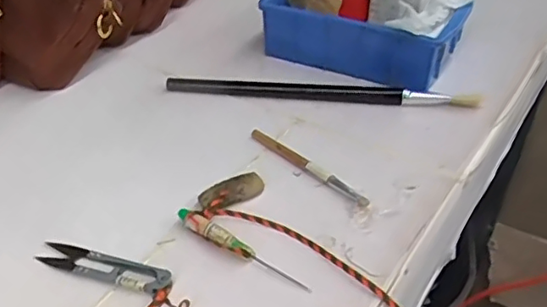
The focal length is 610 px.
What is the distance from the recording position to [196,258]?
42.2cm

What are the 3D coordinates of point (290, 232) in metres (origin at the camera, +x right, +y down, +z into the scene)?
(0.012, 0.058, 0.445)

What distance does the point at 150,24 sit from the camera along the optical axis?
709mm

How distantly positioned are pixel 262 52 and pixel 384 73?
0.445 feet

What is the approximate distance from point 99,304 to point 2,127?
10.13 inches

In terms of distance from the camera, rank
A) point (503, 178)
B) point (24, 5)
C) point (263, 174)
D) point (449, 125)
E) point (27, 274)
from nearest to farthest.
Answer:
point (27, 274)
point (263, 174)
point (449, 125)
point (24, 5)
point (503, 178)

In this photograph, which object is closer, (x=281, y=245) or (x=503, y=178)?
(x=281, y=245)

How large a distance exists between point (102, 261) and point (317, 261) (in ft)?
0.495

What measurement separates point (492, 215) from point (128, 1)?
0.681m

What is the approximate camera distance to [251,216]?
454 mm

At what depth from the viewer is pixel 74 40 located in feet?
1.962

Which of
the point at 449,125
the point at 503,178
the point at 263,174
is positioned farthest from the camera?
the point at 503,178

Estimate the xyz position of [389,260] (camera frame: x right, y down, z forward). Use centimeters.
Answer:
(8.3, 7.7, 43.7)

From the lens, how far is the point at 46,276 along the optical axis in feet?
1.369

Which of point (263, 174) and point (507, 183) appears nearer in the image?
point (263, 174)

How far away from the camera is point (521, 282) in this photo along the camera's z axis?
3.167ft

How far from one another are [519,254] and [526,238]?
0.030 m

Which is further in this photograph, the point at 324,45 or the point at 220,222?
the point at 324,45

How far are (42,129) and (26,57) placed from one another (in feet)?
0.278

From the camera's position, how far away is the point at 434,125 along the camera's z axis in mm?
562

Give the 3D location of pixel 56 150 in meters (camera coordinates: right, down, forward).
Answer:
(-0.197, -0.003, 0.548)

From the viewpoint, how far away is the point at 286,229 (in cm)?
44.7

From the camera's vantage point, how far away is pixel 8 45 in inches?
23.84
